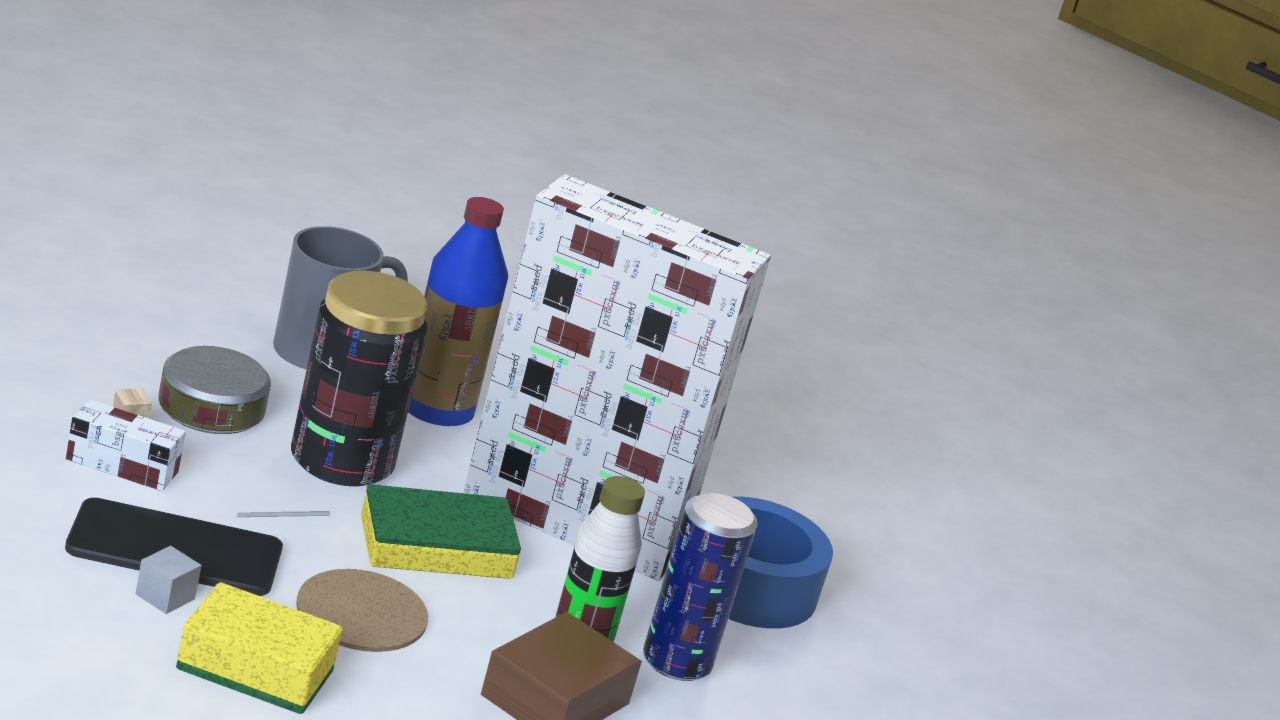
(1) what depth is pixel column 794, row 509 at
Measure in metres.
Solution: 2.04 metres
(2) Estimate how far from the lens pixel column 496, row 511 is. Measure in metres.
Solution: 1.87 metres
(3) How far into the scene is the jar seen at column 359, row 378, counting from the camera in metres?
Solution: 1.85 metres
(4) Which is the closer of the two, pixel column 347, row 207 or the bottle seen at column 605, row 558?
Solution: the bottle seen at column 605, row 558
(5) In this image, which is closer: pixel column 1236, row 437 or the sponge seen at column 440, row 531?
Solution: the sponge seen at column 440, row 531
(6) is the coaster seen at column 365, row 608 more distant from the lens than pixel column 373, row 9
Solution: no
(7) From the bottle seen at column 605, row 558, how far is the jar seen at column 359, row 378 in metres?
Solution: 0.26 metres
